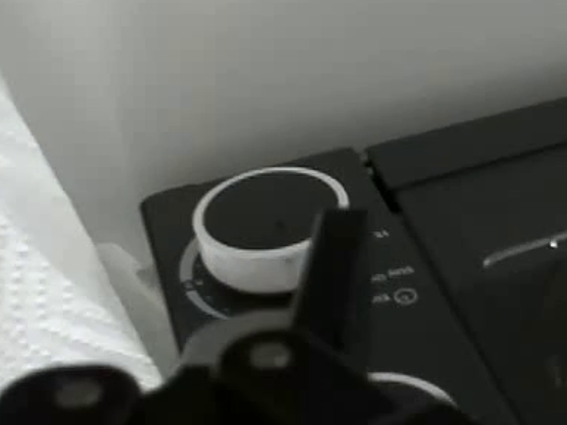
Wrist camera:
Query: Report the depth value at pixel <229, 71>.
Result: 36.0 centimetres.
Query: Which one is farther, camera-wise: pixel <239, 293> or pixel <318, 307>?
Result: Pixel <239, 293>.
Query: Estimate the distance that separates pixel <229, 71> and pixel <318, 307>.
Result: 23.8 centimetres.
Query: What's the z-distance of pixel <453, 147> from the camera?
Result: 35.0 centimetres.
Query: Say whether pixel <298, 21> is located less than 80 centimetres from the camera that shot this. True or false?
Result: True.
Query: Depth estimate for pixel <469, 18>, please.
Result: 37.2 centimetres.
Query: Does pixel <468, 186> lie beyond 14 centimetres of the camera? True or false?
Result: True.
